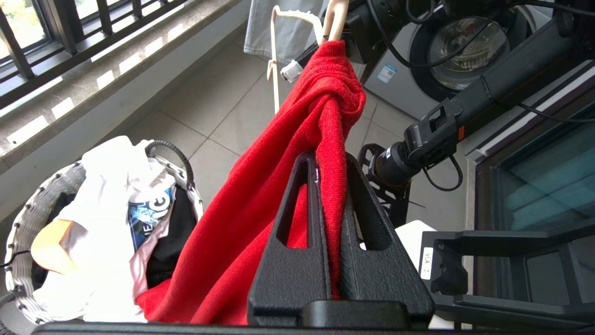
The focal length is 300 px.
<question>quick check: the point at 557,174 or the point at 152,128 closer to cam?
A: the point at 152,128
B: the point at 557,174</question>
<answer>A: the point at 152,128</answer>
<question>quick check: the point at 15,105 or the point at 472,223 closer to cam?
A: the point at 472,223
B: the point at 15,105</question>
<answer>B: the point at 15,105</answer>
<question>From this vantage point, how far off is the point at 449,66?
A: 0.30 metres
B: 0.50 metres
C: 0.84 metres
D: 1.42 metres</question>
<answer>D: 1.42 metres</answer>
